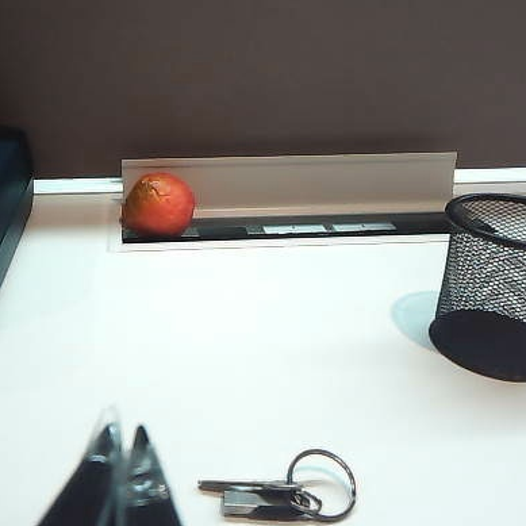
what's the in-plane offset to the keys near (279, 499) from the tool tip's line
Report lengths in centimeters. Roughly is fine. Format: JSON Count right and up as positive.
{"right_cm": 6, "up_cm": -20}

Please estimate how far the keys near (279, 499) lies ahead of the gripper tips along its pointing axis. Report lengths in centimeters. Roughly is fine. Format: JSON
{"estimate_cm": 13}

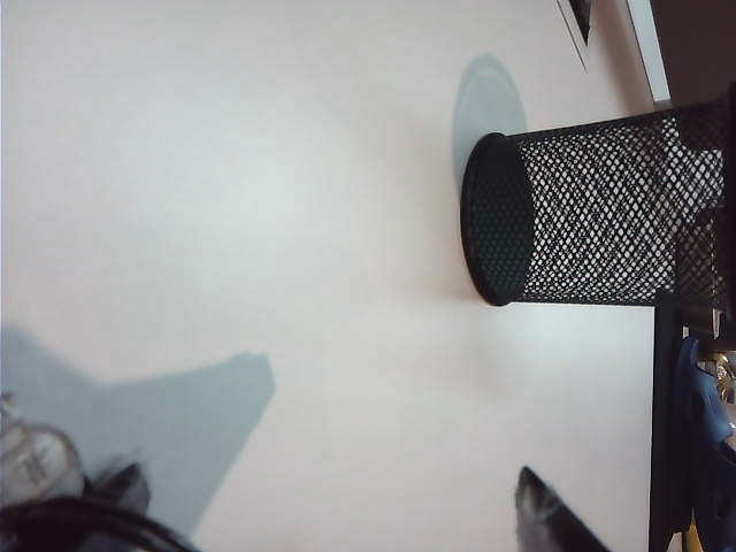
Please estimate how far the black basket near (575, 220) lies ahead of the gripper tips along its pointing axis. Report lengths in centimeters. Roughly is fine. Format: JSON
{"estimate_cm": 15}

